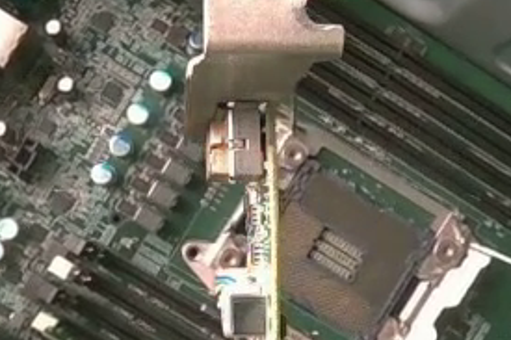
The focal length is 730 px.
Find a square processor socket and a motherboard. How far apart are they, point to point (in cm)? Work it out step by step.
Square processor socket: at (350, 257), depth ~ 28.4 cm
Motherboard: at (489, 318), depth ~ 28.9 cm
Offset in the image plane ~ 6.1 cm
Depth offset = 28.9 - 28.4 = 0.5 cm
Total distance = sqrt(offset in the image plane**2 + depth offset**2) = sqrt(6.1**2 + 0.5**2) = 6.1 cm
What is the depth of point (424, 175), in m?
0.285
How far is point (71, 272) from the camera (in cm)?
26.6
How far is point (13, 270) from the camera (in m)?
0.282
